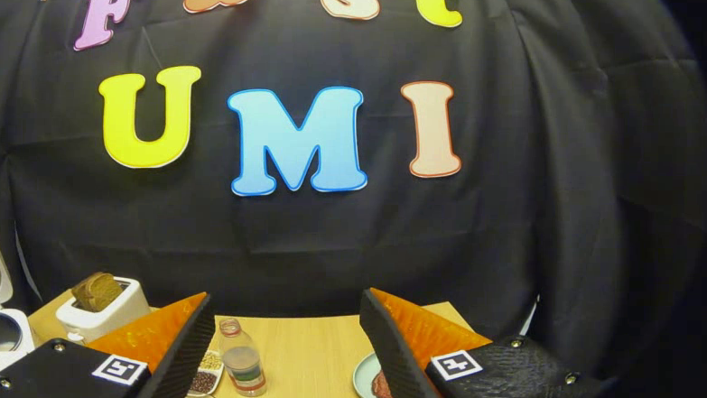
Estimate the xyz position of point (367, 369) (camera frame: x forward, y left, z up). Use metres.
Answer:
(0.489, -0.051, -0.380)

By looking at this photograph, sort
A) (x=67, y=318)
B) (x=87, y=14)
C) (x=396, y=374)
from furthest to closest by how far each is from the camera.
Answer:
(x=87, y=14) → (x=67, y=318) → (x=396, y=374)

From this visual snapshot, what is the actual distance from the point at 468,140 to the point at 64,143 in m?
1.24

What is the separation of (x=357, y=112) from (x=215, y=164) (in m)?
0.42

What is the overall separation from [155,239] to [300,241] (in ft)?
1.37

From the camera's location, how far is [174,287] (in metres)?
0.71

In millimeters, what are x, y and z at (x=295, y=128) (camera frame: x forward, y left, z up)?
(742, 148, 210)

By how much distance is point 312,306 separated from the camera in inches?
31.31

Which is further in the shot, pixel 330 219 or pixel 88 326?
pixel 330 219

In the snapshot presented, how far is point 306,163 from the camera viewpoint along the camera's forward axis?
757 millimetres

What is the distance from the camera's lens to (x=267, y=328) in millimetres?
634

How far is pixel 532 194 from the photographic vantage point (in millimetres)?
841

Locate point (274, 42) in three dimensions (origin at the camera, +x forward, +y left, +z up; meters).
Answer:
(0.701, 0.202, 0.502)

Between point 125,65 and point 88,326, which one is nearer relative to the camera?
point 88,326

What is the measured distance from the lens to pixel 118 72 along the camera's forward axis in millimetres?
588

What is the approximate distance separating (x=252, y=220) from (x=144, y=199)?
12.84 inches

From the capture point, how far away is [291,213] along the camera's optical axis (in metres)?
0.76

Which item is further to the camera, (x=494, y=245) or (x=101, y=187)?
(x=494, y=245)

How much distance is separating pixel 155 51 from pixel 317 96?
1.721ft

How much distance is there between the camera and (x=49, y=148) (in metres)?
0.51

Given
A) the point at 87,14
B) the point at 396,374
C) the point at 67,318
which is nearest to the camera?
the point at 396,374

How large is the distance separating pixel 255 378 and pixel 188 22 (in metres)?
1.04

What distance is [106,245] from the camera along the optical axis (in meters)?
0.64
